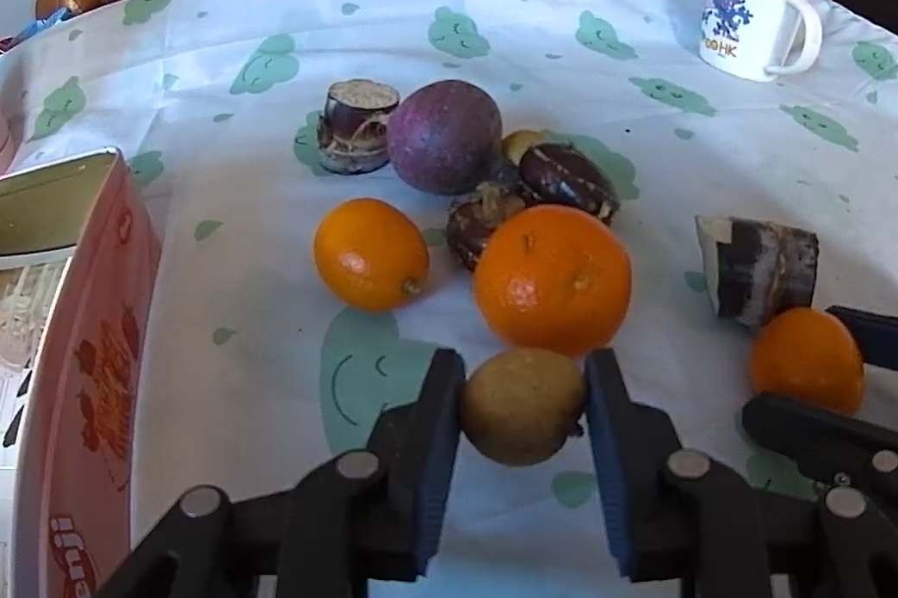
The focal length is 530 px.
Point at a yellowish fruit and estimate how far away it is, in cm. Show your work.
Position in the image: (519, 406)
Edge pixels: (463, 393), (579, 419)
Apparent span = √((579 − 463)² + (419 − 393)²) = 119 px
True span ≈ 2.4 cm
Depth = focal length × true span / apparent span = 530 × 2.4 / 119 = 10.7 cm
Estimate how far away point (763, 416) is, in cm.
13.3
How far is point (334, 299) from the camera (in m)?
0.173
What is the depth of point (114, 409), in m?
0.113
